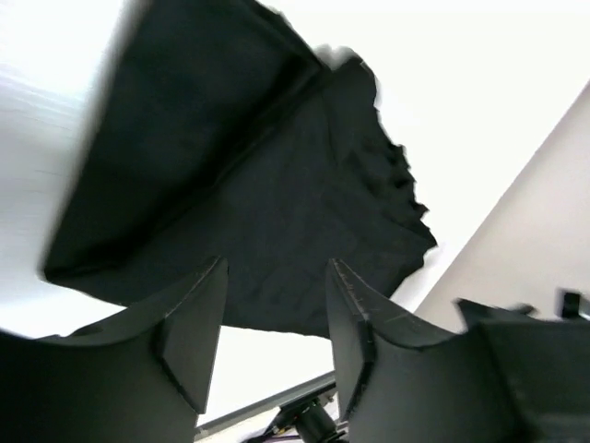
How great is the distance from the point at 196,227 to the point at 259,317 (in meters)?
0.15

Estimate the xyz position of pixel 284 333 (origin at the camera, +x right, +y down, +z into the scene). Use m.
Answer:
(-0.004, 0.124, 0.414)

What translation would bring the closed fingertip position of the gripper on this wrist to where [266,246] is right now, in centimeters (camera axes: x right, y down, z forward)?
(-1.1, 0.0, 13.3)

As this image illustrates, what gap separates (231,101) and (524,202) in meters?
0.70

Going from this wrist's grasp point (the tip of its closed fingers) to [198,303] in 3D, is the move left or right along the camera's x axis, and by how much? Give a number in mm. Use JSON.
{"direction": "left", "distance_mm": 21}

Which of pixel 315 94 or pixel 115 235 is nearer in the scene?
pixel 115 235

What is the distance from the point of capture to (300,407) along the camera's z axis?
24.82 inches

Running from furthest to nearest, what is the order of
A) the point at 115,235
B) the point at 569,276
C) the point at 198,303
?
the point at 569,276 → the point at 115,235 → the point at 198,303

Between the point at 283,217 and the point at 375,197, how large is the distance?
0.370 feet

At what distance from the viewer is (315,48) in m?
0.21

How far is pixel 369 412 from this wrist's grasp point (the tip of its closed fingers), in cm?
8.3

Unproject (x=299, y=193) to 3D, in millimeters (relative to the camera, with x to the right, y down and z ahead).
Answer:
(8, -24, 273)

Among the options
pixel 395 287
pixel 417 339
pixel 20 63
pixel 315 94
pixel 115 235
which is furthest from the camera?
pixel 395 287

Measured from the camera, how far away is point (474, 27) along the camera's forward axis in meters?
0.29

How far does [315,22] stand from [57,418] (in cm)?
20.7

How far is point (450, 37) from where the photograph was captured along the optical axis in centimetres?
27.9

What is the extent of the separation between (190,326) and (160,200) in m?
0.12

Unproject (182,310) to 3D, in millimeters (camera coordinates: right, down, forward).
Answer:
(-27, 22, 92)

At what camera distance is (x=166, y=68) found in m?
0.16

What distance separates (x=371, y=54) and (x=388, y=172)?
12.2cm

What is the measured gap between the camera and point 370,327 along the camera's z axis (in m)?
0.08

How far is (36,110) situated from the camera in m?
0.14

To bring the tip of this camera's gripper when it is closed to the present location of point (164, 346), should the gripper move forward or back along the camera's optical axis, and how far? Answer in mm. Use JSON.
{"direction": "back", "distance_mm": 71}

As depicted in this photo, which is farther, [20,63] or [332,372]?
[332,372]

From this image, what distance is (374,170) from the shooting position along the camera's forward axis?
31.6cm

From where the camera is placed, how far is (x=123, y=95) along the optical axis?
157 millimetres

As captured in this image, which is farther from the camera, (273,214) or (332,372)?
(332,372)
